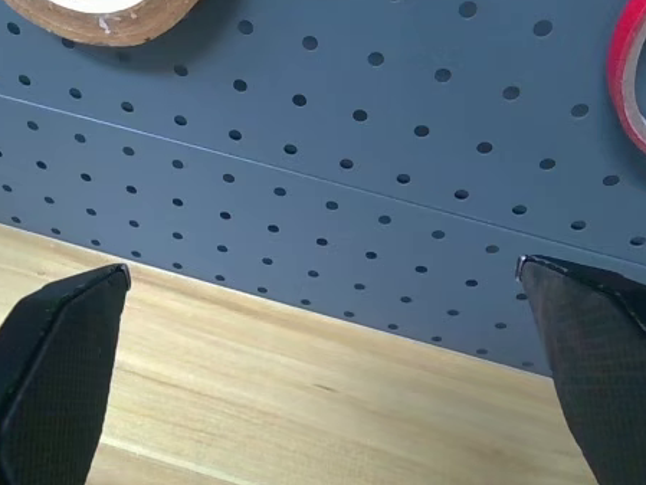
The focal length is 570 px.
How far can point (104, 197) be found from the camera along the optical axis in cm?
28.5

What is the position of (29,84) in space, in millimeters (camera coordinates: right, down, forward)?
(-129, -70, 237)

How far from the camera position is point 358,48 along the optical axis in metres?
0.201

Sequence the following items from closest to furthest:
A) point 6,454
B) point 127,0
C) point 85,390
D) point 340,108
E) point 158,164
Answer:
point 6,454 < point 85,390 < point 127,0 < point 340,108 < point 158,164

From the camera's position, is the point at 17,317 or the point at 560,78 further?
the point at 560,78

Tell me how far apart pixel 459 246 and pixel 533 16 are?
0.374ft

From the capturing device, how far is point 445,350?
32.9 centimetres

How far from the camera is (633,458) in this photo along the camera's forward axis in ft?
0.252

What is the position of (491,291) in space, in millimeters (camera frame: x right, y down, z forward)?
(83, 24, 290)

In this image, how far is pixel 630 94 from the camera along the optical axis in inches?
7.28

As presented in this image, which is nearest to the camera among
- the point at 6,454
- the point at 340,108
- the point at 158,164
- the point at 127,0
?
the point at 6,454

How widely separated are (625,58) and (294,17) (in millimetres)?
105

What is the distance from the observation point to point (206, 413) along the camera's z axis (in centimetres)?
27.4

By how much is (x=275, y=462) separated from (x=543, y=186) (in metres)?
0.170

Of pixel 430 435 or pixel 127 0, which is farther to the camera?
pixel 430 435

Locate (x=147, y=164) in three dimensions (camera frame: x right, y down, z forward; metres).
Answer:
(-0.084, -0.037, 0.263)

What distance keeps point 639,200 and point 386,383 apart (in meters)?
0.148

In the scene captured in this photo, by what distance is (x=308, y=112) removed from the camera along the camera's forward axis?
0.227 metres

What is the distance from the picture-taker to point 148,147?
0.255 metres

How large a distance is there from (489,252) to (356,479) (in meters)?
0.123

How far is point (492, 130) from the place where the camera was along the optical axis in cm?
22.0

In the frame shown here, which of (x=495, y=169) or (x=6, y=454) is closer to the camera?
(x=6, y=454)

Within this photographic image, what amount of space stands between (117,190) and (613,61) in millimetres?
219
